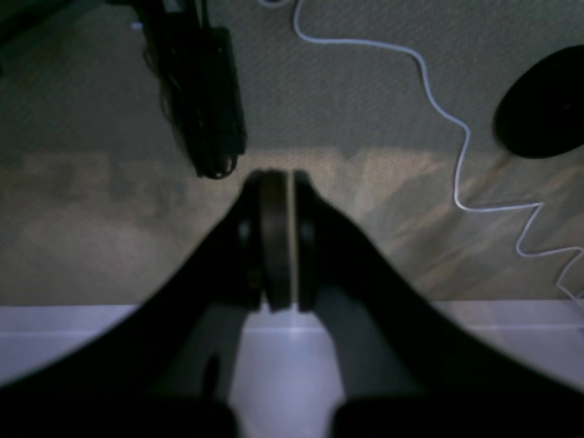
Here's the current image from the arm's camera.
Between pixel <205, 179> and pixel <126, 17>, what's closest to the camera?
pixel <126, 17>

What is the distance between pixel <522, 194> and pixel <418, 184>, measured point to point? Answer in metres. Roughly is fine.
0.26 meters

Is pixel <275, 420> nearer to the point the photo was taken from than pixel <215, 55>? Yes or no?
no

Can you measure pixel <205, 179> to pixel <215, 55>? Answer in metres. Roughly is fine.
0.28 meters

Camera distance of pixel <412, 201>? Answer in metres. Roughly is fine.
0.76 meters

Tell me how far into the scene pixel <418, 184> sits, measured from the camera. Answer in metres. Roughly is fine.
0.72 meters

